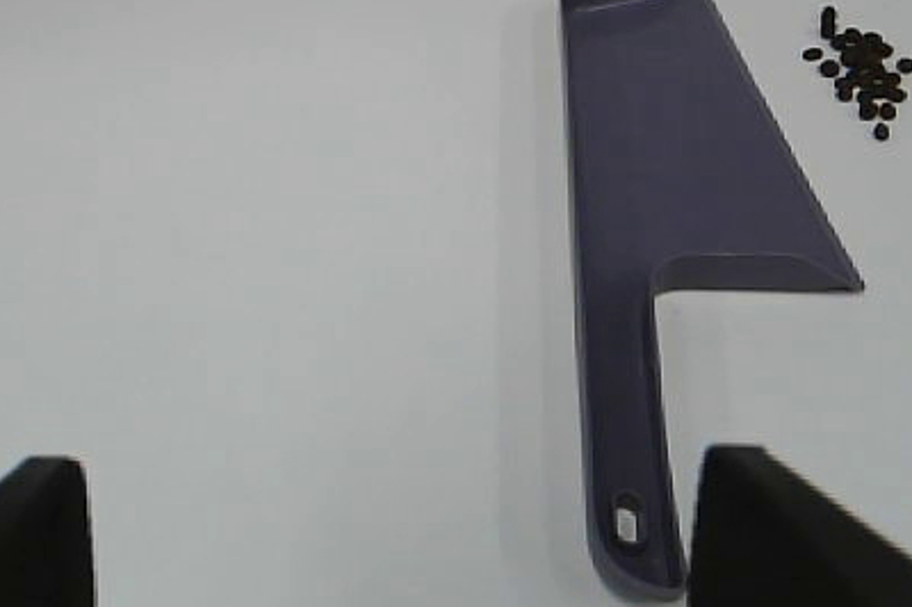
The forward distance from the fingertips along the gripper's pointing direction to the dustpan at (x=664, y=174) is 34.5 cm.
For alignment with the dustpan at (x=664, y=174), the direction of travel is right.
